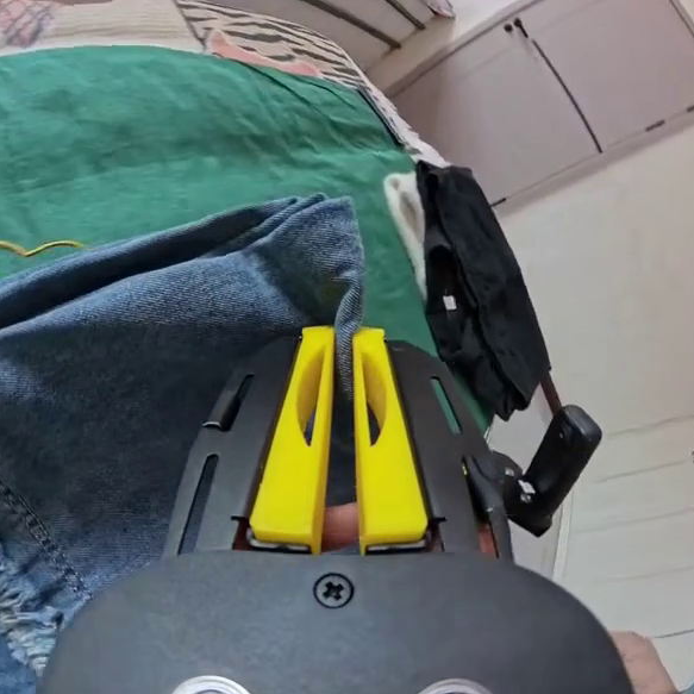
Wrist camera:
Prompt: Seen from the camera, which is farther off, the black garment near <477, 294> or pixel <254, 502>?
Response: The black garment near <477, 294>.

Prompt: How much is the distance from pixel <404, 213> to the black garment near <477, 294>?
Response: 19.1 cm.

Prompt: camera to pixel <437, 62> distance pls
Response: 164.9 cm.

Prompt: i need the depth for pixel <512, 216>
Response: 201.8 cm.

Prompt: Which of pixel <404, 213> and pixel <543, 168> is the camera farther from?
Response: Pixel <543, 168>.

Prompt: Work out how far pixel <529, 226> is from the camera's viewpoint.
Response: 199.5 cm.

